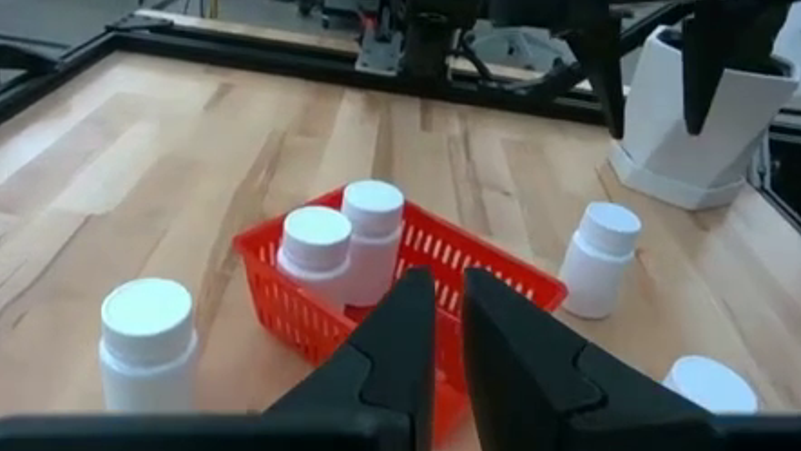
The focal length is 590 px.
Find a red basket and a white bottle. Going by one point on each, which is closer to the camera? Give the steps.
Red basket: at (308, 326), depth ~ 30.9 cm
White bottle: at (147, 346), depth ~ 23.3 cm
Comparison: 23.3 < 30.9
Answer: white bottle
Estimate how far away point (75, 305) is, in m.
0.332
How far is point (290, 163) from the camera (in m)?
0.512
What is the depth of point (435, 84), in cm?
69.7
